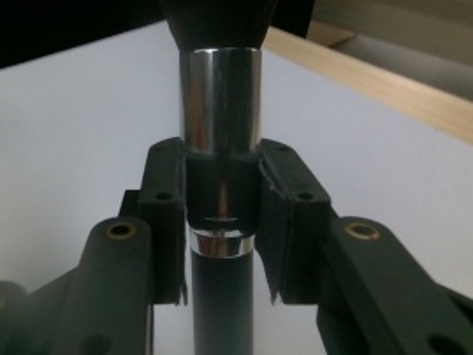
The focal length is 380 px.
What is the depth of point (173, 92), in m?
0.399
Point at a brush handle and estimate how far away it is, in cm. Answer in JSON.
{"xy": [222, 275], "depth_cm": 9.1}
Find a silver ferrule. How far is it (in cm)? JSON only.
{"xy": [218, 72], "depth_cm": 8.6}
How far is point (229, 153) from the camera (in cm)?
9.0
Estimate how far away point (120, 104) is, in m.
0.389
